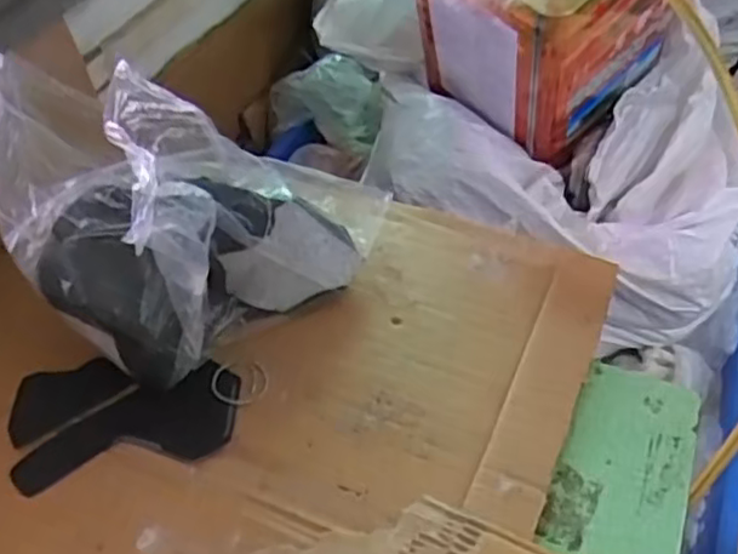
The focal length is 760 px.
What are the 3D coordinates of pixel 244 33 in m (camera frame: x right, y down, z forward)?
(-0.205, -0.400, 1.244)

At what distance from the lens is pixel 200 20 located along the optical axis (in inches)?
44.66

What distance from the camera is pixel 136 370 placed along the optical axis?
2.063ft

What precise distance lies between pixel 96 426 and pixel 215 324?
0.434 feet

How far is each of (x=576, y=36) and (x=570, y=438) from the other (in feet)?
1.338

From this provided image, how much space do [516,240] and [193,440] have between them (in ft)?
1.253

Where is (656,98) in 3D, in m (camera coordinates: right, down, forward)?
(0.368, -0.229, 0.978)

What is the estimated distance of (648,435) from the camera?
64.6 cm

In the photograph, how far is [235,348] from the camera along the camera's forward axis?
69.0cm

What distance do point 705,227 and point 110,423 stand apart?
65.8 cm

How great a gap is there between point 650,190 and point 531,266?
278mm

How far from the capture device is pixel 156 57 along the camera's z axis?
1.075 meters

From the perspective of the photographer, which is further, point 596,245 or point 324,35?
point 324,35

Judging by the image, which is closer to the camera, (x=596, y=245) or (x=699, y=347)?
(x=596, y=245)

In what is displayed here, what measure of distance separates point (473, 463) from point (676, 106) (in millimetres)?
604

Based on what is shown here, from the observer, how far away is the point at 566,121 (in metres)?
0.937

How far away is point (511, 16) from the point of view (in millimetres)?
746

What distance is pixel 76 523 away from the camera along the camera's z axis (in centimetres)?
58.0

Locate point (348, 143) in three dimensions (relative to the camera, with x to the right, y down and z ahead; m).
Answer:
(-0.035, -0.226, 1.288)

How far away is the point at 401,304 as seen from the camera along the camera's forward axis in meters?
0.731

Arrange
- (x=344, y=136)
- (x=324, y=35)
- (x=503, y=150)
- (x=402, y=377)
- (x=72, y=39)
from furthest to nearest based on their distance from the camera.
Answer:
(x=344, y=136)
(x=324, y=35)
(x=503, y=150)
(x=72, y=39)
(x=402, y=377)

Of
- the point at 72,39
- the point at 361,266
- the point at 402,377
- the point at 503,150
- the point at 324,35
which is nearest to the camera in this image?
the point at 402,377

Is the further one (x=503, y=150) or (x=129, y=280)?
(x=503, y=150)
